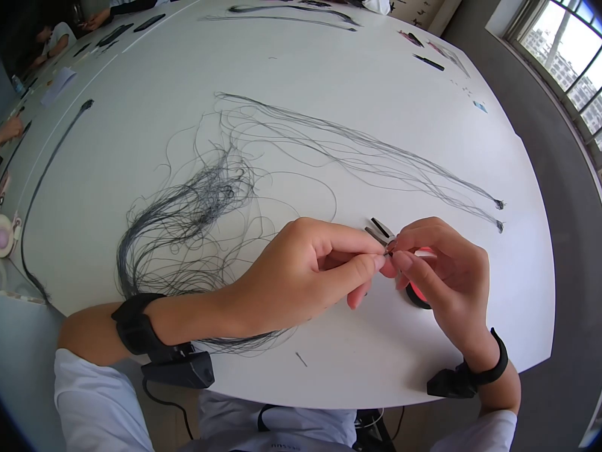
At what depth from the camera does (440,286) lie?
0.135 m

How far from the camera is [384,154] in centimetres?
28.9

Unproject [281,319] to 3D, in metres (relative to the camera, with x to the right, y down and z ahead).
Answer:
(-0.012, 0.054, 0.125)

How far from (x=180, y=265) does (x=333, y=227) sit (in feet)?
0.546

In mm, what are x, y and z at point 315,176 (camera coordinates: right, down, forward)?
(16, -58, 265)

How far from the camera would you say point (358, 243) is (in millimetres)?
146

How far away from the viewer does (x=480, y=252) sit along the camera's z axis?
0.132 meters

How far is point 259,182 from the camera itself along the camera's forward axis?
25.4 cm

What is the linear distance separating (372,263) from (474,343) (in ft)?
0.388

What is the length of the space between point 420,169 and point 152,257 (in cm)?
35.8

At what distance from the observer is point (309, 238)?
0.135m

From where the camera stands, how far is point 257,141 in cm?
27.2

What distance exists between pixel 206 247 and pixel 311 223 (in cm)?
13.3

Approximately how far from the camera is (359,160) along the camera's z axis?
281 mm

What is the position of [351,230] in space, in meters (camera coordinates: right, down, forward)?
(0.033, 0.003, 0.147)

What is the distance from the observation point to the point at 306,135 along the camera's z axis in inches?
11.18
